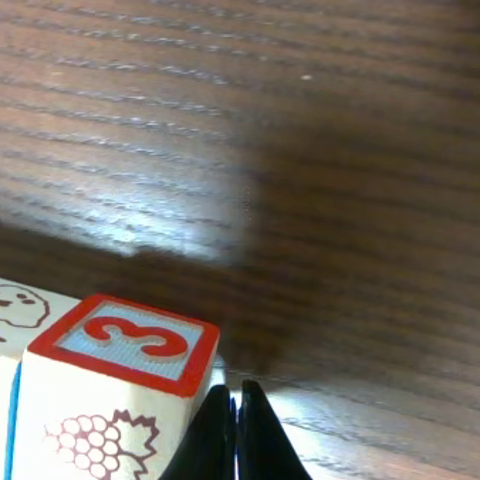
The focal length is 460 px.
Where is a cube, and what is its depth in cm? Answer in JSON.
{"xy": [120, 362], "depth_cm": 7.8}
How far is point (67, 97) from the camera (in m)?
0.092
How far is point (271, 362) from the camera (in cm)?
10.1
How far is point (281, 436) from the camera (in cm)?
7.2
